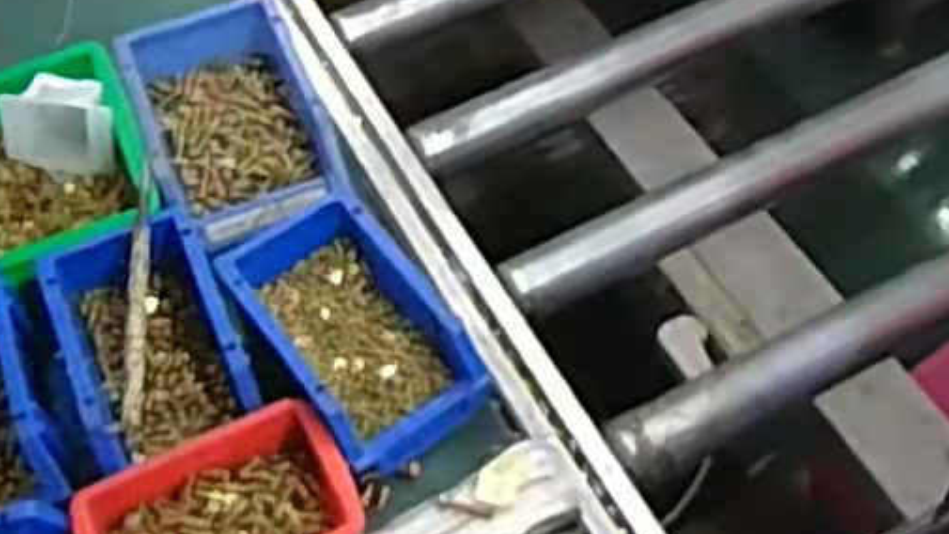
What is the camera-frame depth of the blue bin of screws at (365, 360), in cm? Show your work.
Opposite edges: (274, 225), (439, 444)
True span parallel to the image plane: about 17.3 cm
Span in the image = sqrt((439 - 274)^2 + (444 - 225)^2) = 274 px
Focal length: about 1250 px
Depth = focal length * true span / span in the image = 1250 * 17.3 / 274 = 78.9 cm
